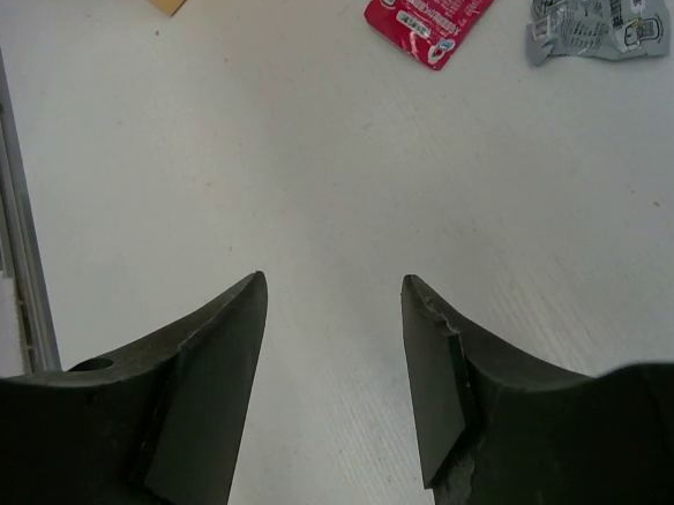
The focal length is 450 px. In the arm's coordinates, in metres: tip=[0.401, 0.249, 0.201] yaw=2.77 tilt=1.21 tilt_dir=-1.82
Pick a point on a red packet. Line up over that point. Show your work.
Red packet: at (427, 12)
Where the gripper would land: (423, 333)
Offset right in the picture: about 0.019 m
Offset up in the picture: about 0.246 m
Picture right, in the arm's axes = (cos(yaw), sin(yaw)) = (cos(2.77), sin(2.77)) = (-0.932, 0.363)
Picture up, in the arm's axes = (-sin(yaw), cos(yaw)) = (-0.363, -0.932)
Move = offset right * picture right + offset up * picture up = 0.019 * (-0.932, 0.363) + 0.246 * (-0.363, -0.932) = (-0.107, -0.222) m
New position = tip + move = (0.401, 0.249) + (-0.107, -0.222) = (0.294, 0.027) m
Length of the move = sqrt((-0.107)^2 + (-0.222)^2) = 0.246 m
Already lined up (within 0.02 m)? 0.246 >= 0.02, so no
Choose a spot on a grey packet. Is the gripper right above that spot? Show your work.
Grey packet: at (612, 17)
Where the gripper would land: (423, 333)
Offset right in the picture: about 0.145 m
Offset up in the picture: about 0.209 m
Picture right, in the arm's axes = (cos(yaw), sin(yaw)) = (cos(2.77), sin(2.77)) = (-0.932, 0.363)
Picture up, in the arm's axes = (-sin(yaw), cos(yaw)) = (-0.363, -0.932)
Move = offset right * picture right + offset up * picture up = 0.145 * (-0.932, 0.363) + 0.209 * (-0.363, -0.932) = (-0.211, -0.142) m
New position = tip + move = (0.401, 0.249) + (-0.211, -0.142) = (0.190, 0.107) m
Length of the move = sqrt((-0.211)^2 + (-0.142)^2) = 0.254 m
Lined up (within 0.02 m)? 0.254 >= 0.02, so no
